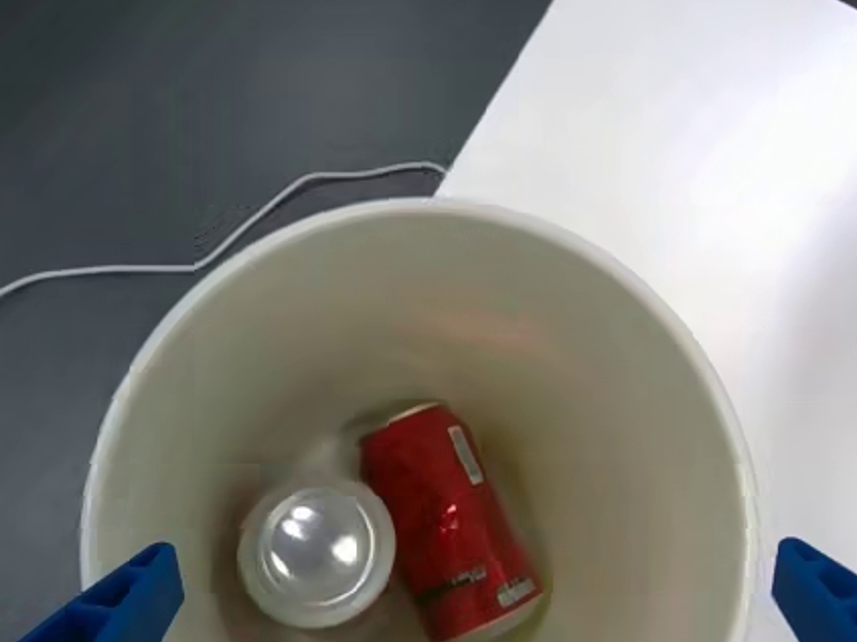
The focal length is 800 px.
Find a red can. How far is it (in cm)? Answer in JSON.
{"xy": [450, 521], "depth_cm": 37.4}
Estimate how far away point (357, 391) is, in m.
0.40
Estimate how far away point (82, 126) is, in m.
1.37
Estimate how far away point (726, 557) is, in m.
0.27
